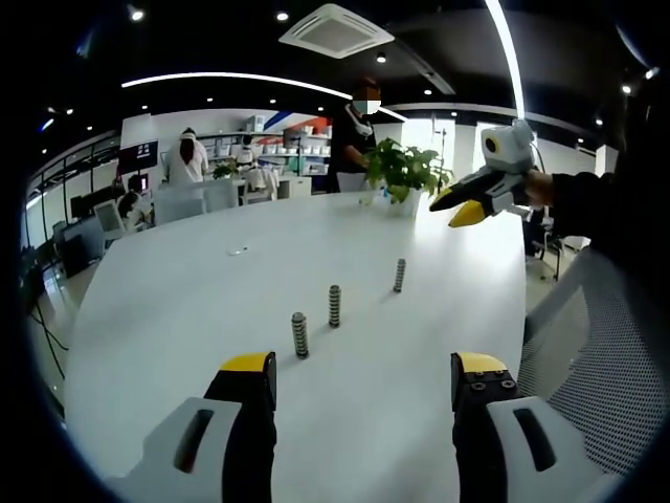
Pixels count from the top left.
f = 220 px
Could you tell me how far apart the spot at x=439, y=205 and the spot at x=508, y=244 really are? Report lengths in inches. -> Somewhere around 23.9 in.
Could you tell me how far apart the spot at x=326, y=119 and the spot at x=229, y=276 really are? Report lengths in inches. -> Somewhere around 200.0 in.
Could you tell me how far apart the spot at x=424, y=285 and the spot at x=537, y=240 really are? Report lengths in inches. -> Somewhere around 128.0 in.
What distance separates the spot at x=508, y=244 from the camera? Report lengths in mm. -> 688 mm from the camera.
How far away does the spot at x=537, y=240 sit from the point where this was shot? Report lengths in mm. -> Close to 2373 mm.
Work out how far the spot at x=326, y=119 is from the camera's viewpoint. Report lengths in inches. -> It's 169.7 in away.
